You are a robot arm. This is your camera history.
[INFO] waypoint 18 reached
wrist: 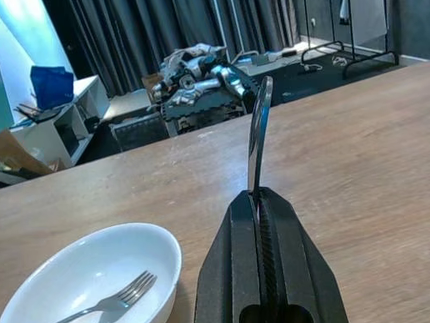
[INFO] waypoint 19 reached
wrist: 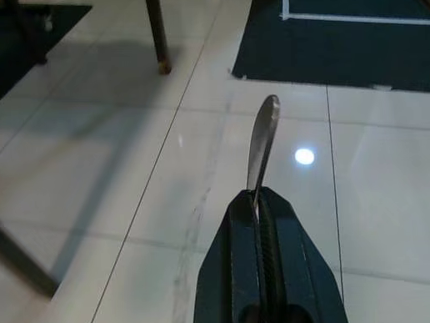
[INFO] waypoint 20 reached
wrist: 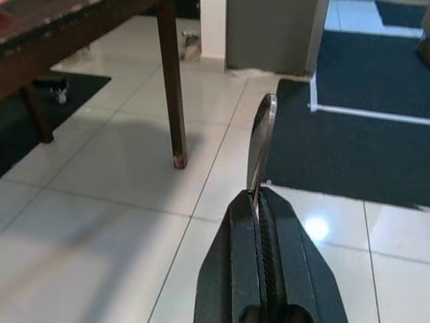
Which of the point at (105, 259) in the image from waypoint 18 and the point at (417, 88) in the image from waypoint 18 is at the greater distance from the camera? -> the point at (417, 88) in the image from waypoint 18
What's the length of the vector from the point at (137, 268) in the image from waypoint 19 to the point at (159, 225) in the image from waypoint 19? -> 12.6 cm
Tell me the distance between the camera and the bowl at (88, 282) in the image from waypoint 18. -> 32.9 cm
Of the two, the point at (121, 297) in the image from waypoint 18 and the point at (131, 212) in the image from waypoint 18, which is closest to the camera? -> the point at (121, 297) in the image from waypoint 18
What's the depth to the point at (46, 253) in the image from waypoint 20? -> 95.5 cm
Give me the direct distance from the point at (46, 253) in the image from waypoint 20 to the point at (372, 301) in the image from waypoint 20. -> 88.8 cm
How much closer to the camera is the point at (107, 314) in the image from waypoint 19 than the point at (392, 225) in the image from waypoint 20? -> 26.3 cm
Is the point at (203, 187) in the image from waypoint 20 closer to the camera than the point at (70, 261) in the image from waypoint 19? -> no
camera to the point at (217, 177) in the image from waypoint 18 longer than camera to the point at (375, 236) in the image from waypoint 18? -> yes
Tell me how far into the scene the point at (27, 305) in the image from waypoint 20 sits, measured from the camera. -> 84.5 cm
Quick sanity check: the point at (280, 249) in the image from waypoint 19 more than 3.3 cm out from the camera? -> yes
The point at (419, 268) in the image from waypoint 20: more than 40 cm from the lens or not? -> yes
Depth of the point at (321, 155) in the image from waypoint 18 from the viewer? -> 46.2 cm
